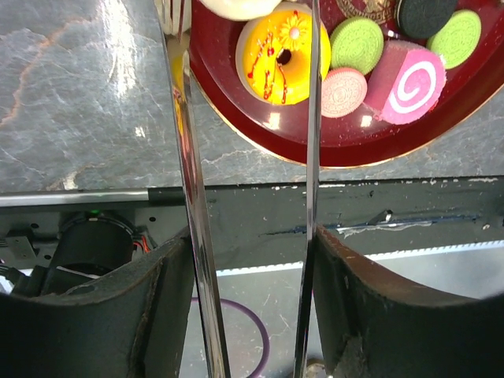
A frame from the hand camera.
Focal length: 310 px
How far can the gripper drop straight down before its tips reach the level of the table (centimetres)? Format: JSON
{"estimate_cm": 14}
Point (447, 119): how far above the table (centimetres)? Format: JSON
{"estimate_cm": 2}
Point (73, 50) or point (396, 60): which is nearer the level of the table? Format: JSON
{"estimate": "point (73, 50)"}
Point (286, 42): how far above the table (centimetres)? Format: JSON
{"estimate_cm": 4}
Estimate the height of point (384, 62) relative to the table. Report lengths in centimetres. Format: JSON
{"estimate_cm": 2}
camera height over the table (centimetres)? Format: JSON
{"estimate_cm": 25}
